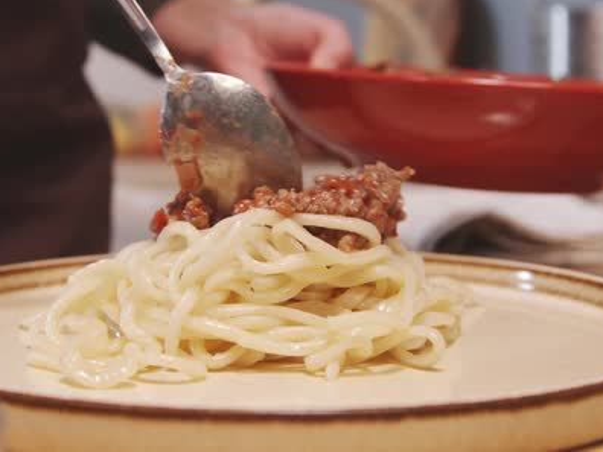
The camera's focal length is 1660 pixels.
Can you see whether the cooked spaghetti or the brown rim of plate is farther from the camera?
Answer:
The cooked spaghetti.
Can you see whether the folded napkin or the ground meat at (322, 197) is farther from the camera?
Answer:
The folded napkin.
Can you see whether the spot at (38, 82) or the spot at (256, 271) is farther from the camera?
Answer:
The spot at (38, 82).
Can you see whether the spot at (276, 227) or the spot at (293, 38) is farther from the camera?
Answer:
The spot at (293, 38).
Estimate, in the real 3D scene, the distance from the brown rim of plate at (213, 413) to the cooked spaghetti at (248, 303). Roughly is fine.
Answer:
About 0.12 m.
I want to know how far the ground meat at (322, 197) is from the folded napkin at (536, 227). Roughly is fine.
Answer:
About 0.27 m.
